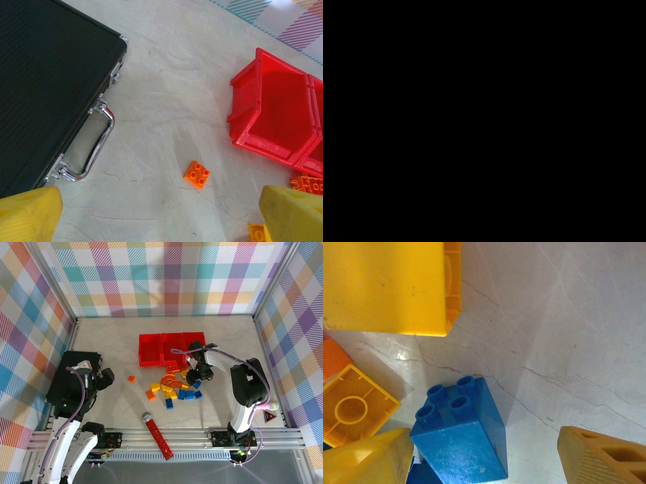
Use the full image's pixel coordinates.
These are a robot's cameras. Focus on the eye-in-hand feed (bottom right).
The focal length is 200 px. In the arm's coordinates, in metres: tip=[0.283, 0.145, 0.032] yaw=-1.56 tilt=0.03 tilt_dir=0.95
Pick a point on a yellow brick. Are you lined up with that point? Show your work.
Yellow brick: pixel (383, 287)
Spot straight below the gripper: (485, 438)
Error right in the image ≈ -0.027 m
Error up in the image ≈ 0.067 m
Image right, in the arm's axes = (cos(yaw), sin(yaw)) = (cos(-1.56), sin(-1.56)) = (0.011, -1.000)
Image up, in the arm's axes = (-sin(yaw), cos(yaw)) = (1.000, 0.011)
Move = error right × image right + error up × image up = -0.027 × (0.011, -1.000) + 0.067 × (1.000, 0.011) = (0.067, 0.028) m
Goal = tip + move = (0.283, 0.145) + (0.067, 0.028) = (0.350, 0.173) m
Distance to move = √(0.067² + 0.028²) = 0.073 m
Lined up (within 0.02 m)? 0.073 ≥ 0.02, so no
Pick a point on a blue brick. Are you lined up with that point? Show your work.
Blue brick: pixel (459, 439)
Spot straight below the gripper: (485, 438)
Error right in the image ≈ -0.010 m
Error up in the image ≈ 0.010 m
Image right, in the arm's axes = (cos(yaw), sin(yaw)) = (cos(-1.56), sin(-1.56)) = (0.011, -1.000)
Image up, in the arm's axes = (-sin(yaw), cos(yaw)) = (1.000, 0.011)
Move = error right × image right + error up × image up = -0.010 × (0.011, -1.000) + 0.010 × (1.000, 0.011) = (0.010, 0.010) m
Goal = tip + move = (0.283, 0.145) + (0.010, 0.010) = (0.293, 0.155) m
Distance to move = √(0.010² + 0.010²) = 0.014 m
Lined up (within 0.02 m)? 0.014 < 0.02, so yes
